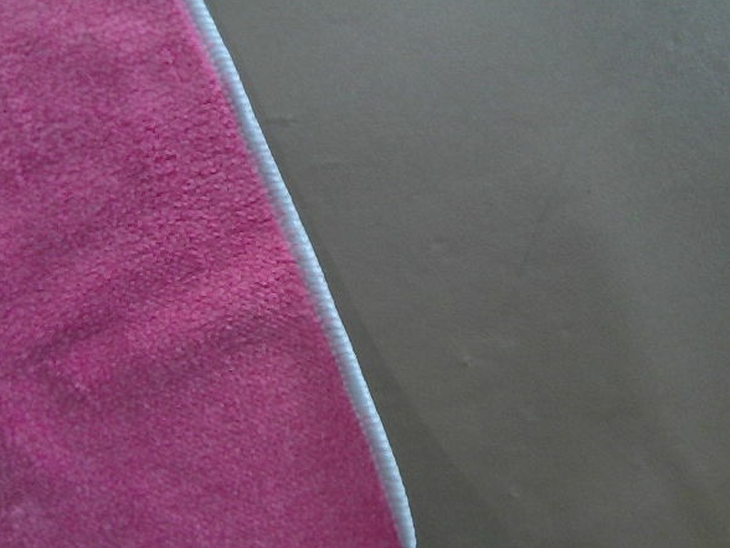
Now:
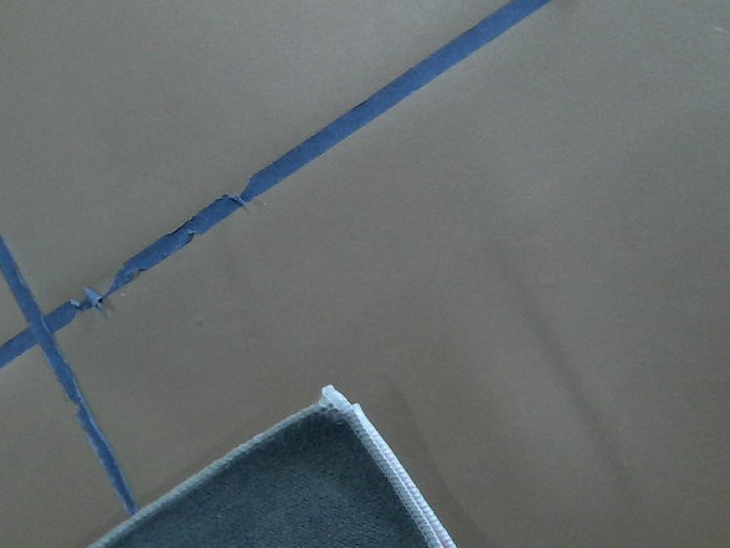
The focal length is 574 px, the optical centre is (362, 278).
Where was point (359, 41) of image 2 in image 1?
out of view
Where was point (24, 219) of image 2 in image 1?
out of view
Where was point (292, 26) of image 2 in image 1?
out of view
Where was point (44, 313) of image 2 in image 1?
out of view
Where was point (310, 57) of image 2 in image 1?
out of view
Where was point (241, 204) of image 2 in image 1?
out of view
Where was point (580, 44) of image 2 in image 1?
out of view
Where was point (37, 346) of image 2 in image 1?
out of view
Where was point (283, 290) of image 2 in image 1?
out of view
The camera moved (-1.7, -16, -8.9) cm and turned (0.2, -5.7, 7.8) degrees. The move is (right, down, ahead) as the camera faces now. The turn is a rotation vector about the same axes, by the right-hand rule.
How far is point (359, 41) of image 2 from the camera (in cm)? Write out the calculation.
Same point in image 1: out of view, so can't triangulate
Estimated depth ≈ 27.2 cm
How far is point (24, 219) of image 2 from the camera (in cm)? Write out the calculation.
Same point in image 1: out of view, so can't triangulate
Estimated depth ≈ 30.6 cm
